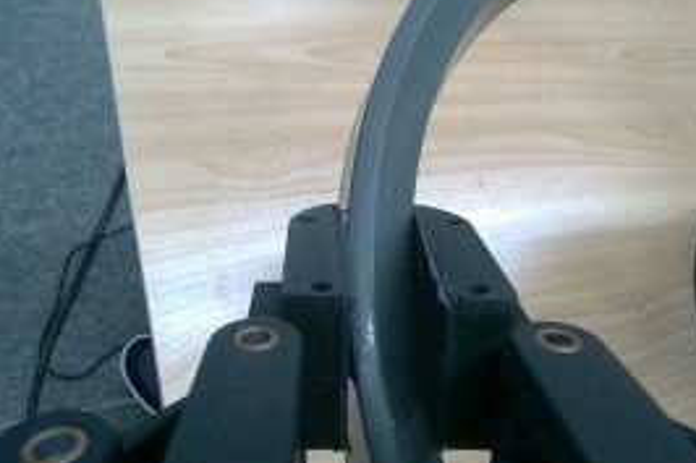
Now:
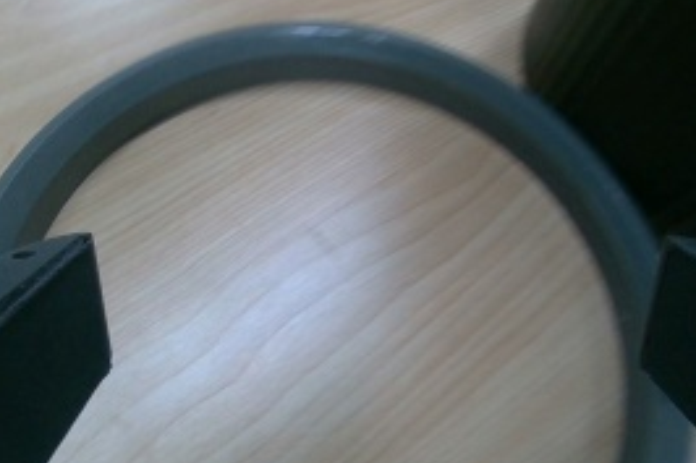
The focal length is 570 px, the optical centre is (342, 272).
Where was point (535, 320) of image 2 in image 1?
hidden
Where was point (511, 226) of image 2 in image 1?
[653, 355]
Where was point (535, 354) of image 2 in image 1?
hidden
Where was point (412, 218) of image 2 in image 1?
[588, 319]
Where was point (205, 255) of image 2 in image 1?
hidden
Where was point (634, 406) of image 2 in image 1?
out of view
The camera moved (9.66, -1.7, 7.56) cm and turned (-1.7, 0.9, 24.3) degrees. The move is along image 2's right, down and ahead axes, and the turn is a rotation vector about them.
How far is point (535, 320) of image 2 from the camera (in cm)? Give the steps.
Same point in image 1: hidden, so can't triangulate
Depth ≈ 22.2 cm
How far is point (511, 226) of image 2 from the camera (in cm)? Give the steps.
Same point in image 1: (653, 355)
Lens distortion: small
Without the rotation = (653, 355) rotated by (1.7, -0.9, -24.3) degrees = (645, 206)
Disparity in x = 645 − 511 = 134 px
Pixels from centre = 645 − 342 = 303 px
Depth = (focal length × move right − pixels from centre × move ahead) ÷ disparity = (570 × 9.66 − 303 × 7.56) ÷ 134 = (5506.2 − 2290.68) ÷ 134 = 3215.52 ÷ 134 = 24.0 cm
